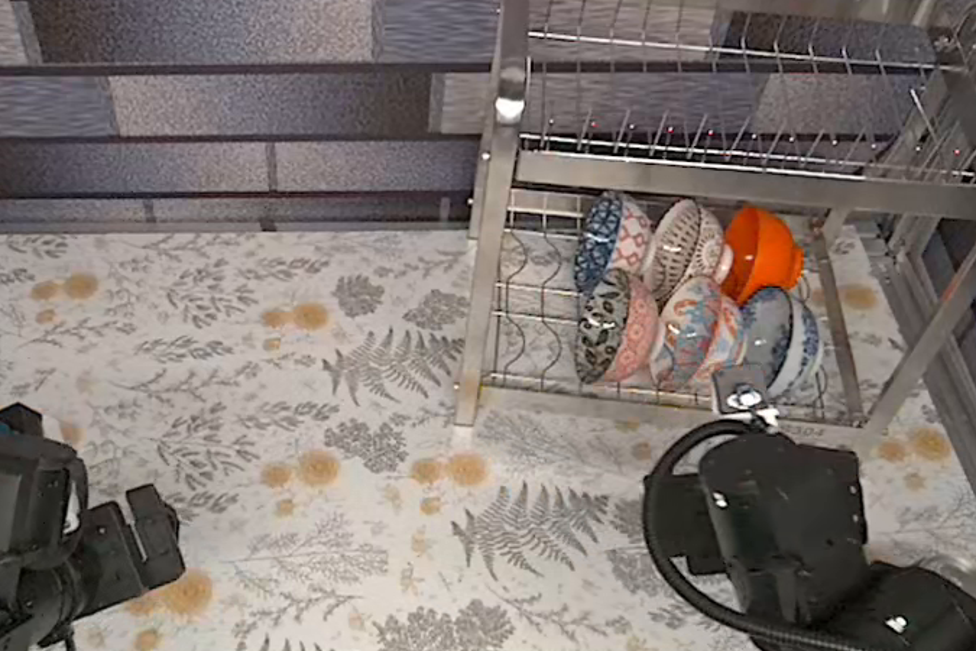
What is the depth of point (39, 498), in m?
0.588
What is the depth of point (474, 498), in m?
1.014
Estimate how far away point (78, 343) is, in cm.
113.2
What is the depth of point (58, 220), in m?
1.274
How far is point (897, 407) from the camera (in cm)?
96.6
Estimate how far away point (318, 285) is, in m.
1.184
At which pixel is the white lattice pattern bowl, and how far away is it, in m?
(674, 240), 1.158 m
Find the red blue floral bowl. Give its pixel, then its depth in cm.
(696, 340), 107.9 cm
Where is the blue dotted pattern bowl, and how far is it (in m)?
(603, 223), 1.161 m
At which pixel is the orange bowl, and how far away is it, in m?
(762, 252), 1.062 m
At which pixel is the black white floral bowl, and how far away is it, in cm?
(599, 311), 109.4 cm
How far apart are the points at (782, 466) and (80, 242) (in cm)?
87.1
